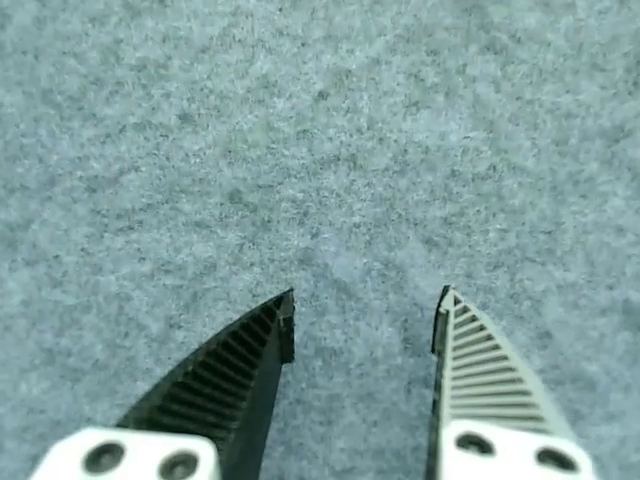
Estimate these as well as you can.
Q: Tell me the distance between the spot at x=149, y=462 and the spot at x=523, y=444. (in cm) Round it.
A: 6
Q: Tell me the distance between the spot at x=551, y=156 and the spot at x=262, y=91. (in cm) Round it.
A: 9
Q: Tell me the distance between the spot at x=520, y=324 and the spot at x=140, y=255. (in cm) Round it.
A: 12
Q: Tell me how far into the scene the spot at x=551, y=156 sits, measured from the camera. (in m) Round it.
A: 0.14
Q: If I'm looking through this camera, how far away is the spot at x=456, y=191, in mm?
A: 142
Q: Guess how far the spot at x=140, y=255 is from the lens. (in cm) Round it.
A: 14
